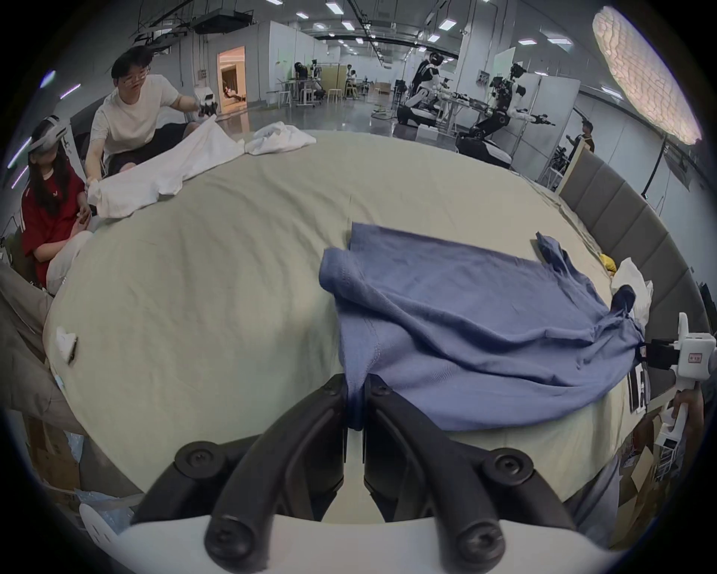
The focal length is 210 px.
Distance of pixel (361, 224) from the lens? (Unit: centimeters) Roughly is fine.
33
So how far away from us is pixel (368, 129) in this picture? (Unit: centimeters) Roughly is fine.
256
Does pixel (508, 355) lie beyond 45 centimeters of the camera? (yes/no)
no
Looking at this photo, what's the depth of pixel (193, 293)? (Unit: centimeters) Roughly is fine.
24
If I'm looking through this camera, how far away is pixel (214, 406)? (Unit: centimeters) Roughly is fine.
17
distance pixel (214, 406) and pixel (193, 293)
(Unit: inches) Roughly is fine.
6
